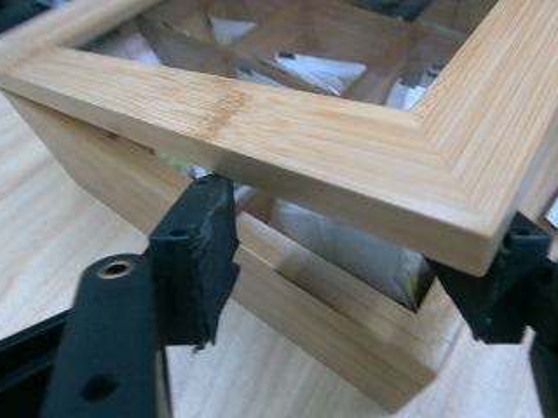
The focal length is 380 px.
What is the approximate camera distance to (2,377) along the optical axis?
0.213 ft

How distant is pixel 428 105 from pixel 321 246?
0.179ft

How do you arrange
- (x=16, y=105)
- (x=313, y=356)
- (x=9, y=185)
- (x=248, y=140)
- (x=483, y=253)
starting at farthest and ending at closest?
(x=9, y=185), (x=16, y=105), (x=313, y=356), (x=248, y=140), (x=483, y=253)

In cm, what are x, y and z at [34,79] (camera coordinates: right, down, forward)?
(-10.3, -5.5, 16.6)

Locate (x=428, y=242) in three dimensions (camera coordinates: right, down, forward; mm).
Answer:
(29, 7, 71)

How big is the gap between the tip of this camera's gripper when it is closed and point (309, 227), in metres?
0.01

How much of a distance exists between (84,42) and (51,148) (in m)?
0.06

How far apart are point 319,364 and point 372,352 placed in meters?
0.06

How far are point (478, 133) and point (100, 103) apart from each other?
118 millimetres

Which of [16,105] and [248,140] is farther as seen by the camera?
[16,105]

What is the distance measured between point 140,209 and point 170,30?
0.327ft

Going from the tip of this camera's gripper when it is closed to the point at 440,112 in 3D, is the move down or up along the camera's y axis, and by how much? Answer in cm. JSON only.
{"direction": "up", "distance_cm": 2.9}

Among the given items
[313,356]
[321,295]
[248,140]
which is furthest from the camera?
[313,356]

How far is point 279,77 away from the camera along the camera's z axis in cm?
17.6

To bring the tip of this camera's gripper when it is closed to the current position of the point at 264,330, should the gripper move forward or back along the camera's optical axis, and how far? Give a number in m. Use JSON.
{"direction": "forward", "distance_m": 0.071}

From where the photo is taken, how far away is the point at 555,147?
0.760 feet

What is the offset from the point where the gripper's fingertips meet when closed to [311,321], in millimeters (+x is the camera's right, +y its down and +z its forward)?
(-6, 33, 22)

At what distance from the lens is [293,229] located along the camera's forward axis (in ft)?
0.41

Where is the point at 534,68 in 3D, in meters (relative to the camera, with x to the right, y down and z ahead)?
(0.062, -0.034, 0.087)

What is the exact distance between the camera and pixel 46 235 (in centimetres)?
22.9

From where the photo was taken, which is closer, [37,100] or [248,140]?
[248,140]

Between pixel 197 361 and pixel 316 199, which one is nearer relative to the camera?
pixel 316 199

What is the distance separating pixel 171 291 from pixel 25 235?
19.8cm

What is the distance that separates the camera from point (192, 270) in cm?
7.7

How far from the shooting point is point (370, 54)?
21.2 cm

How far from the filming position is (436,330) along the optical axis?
0.334 feet

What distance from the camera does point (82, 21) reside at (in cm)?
20.8
